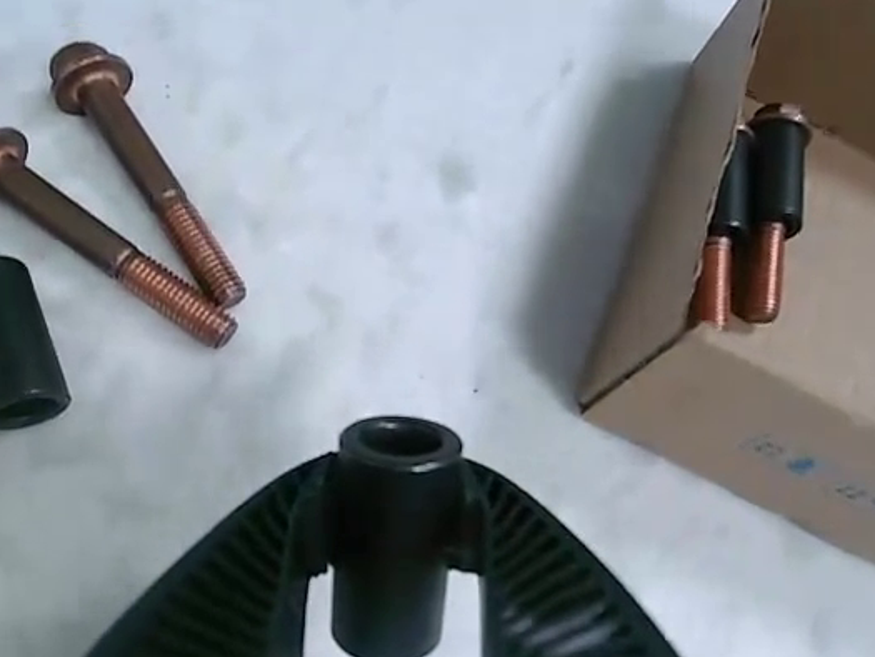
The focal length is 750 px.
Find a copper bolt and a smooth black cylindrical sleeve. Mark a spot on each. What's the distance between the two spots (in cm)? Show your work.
Copper bolt: pixel (89, 75), depth ≈ 18.5 cm
Smooth black cylindrical sleeve: pixel (12, 371), depth ≈ 14.8 cm
Difference in the image plane ≈ 7.3 cm
Depth difference = 18.5 - 14.8 = 3.7 cm
Distance = sqrt(difference in the image plane^2 + depth difference^2) = sqrt(7.3^2 + 3.7^2) = 8.2 cm
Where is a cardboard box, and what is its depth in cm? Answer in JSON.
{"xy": [815, 412], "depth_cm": 13.9}
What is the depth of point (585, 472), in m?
0.17
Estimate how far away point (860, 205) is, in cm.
22.3
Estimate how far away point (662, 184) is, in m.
0.20
